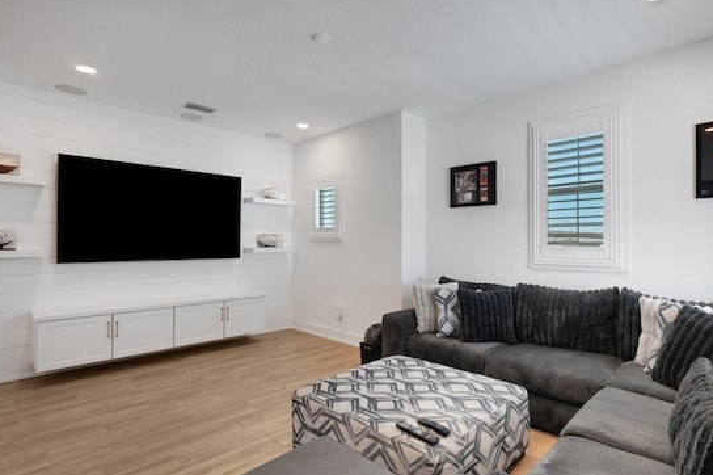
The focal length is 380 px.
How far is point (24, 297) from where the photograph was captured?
358 centimetres

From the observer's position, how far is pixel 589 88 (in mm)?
3105

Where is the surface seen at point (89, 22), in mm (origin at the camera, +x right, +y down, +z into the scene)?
(-1709, -1378, 2512)

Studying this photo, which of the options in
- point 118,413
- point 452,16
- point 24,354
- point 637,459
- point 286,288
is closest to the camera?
point 637,459

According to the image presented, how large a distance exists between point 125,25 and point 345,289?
3.22 metres

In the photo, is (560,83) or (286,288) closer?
(560,83)

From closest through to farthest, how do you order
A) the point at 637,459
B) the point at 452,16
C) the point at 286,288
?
the point at 637,459, the point at 452,16, the point at 286,288

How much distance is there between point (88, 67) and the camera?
124 inches

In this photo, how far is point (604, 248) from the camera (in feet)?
9.81

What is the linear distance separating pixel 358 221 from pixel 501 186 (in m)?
1.65

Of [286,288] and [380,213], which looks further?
[286,288]

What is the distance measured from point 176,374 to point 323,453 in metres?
2.76

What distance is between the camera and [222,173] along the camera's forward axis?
483 cm

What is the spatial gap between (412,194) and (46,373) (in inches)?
156

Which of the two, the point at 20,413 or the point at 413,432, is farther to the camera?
the point at 20,413

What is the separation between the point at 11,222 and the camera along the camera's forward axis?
3523mm

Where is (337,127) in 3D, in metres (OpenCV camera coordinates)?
(-0.23, -1.35, 4.70)

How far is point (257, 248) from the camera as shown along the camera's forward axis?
16.2ft

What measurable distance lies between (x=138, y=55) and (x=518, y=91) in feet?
10.5

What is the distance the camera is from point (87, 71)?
3.23m

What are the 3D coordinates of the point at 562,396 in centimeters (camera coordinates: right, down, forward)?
(128, 99, 231)

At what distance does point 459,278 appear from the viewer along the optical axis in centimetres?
392

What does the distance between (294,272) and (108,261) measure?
224 centimetres
